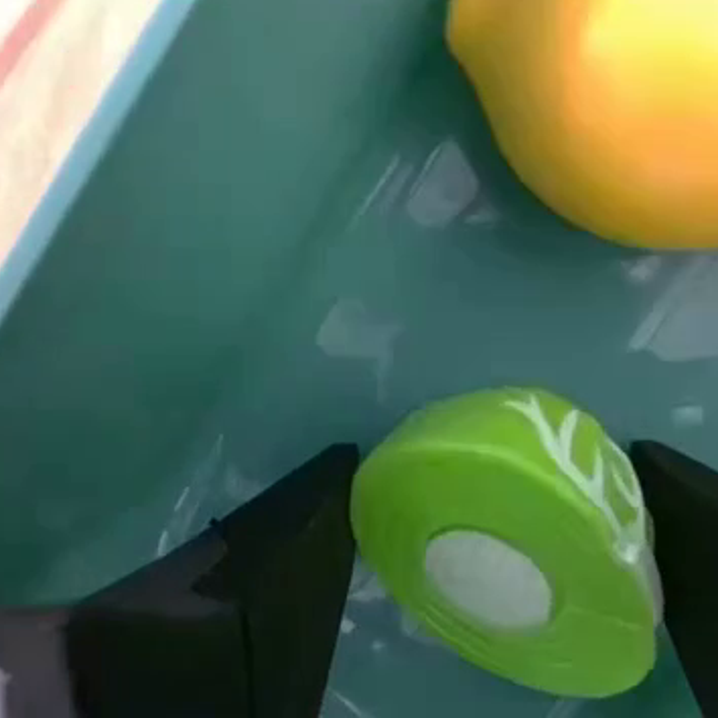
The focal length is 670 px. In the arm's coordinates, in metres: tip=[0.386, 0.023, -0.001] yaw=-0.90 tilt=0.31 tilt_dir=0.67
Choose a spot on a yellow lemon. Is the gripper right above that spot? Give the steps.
Yellow lemon: pixel (654, 130)
Going straight down, the gripper lands at: (495, 469)
Error right in the picture ≈ 0.015 m
Error up in the picture ≈ 0.046 m
Picture right, in the arm's axes = (cos(yaw), sin(yaw)) = (cos(-0.90), sin(-0.90)) = (0.622, -0.783)
Picture up, in the arm's axes = (-sin(yaw), cos(yaw)) = (0.783, 0.622)
Move = error right × picture right + error up × picture up = 0.015 × (0.622, -0.783) + 0.046 × (0.783, 0.622) = (0.045, 0.017) m
Goal = tip + move = (0.386, 0.023) + (0.045, 0.017) = (0.431, 0.040) m
Distance to move = √(0.045² + 0.017²) = 0.048 m
Lined up (within 0.02 m)? 0.048 ≥ 0.02, so no
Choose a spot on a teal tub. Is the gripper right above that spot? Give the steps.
Teal tub: pixel (293, 268)
Going straight down, the gripper lands at: (495, 469)
Error right in the picture ≈ -0.032 m
Error up in the picture ≈ 0.033 m
Picture right, in the arm's axes = (cos(yaw), sin(yaw)) = (cos(-0.90), sin(-0.90)) = (0.622, -0.783)
Picture up, in the arm's axes = (-sin(yaw), cos(yaw)) = (0.783, 0.622)
Move = error right × picture right + error up × picture up = -0.032 × (0.622, -0.783) + 0.033 × (0.783, 0.622) = (0.006, 0.046) m
Goal = tip + move = (0.386, 0.023) + (0.006, 0.046) = (0.392, 0.069) m
Distance to move = √(0.006² + 0.046²) = 0.046 m
Lined up (within 0.02 m)? 0.046 ≥ 0.02, so no
